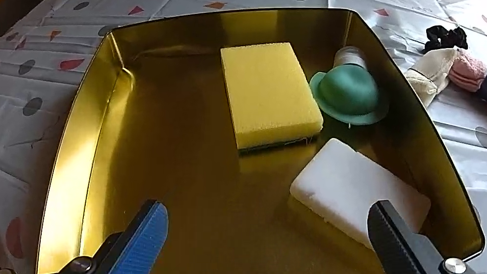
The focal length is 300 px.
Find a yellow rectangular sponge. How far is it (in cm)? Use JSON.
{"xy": [272, 102], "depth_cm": 23.9}
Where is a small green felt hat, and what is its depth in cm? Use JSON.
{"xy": [346, 94], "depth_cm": 24.7}
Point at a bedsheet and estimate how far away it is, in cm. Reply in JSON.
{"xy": [18, 136], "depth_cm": 24.5}
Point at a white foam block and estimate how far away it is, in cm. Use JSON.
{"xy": [340, 184], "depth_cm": 20.8}
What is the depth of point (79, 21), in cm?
39.2
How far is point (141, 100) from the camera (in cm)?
28.2
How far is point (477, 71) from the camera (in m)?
0.296
